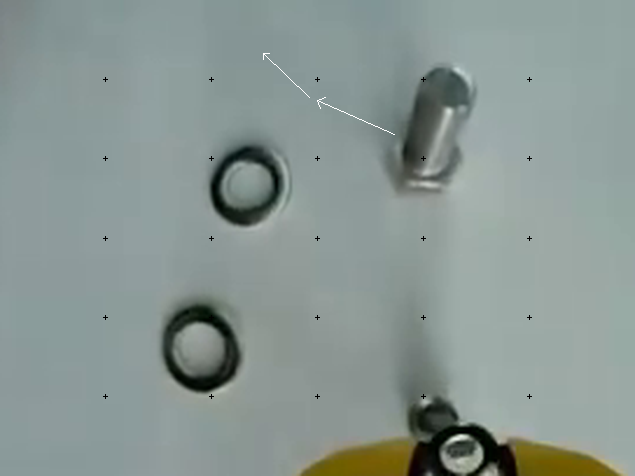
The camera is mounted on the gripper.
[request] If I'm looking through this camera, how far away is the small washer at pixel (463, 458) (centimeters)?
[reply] approx. 10.7 centimeters
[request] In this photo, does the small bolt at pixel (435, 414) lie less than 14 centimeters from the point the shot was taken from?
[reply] no
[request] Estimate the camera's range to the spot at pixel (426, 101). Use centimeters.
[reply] approx. 15.0 centimeters
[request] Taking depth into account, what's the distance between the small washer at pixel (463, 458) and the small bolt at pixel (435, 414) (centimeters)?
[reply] approx. 8.2 centimeters
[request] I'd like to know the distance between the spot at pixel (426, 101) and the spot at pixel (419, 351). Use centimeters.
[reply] approx. 10.0 centimeters
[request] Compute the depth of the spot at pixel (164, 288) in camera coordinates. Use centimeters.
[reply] approx. 20.8 centimeters
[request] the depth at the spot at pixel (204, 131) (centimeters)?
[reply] approx. 22.3 centimeters
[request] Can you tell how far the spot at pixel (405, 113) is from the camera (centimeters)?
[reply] approx. 21.8 centimeters
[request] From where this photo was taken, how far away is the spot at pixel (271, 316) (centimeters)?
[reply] approx. 20.2 centimeters
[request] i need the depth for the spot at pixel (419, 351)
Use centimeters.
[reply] approx. 19.4 centimeters
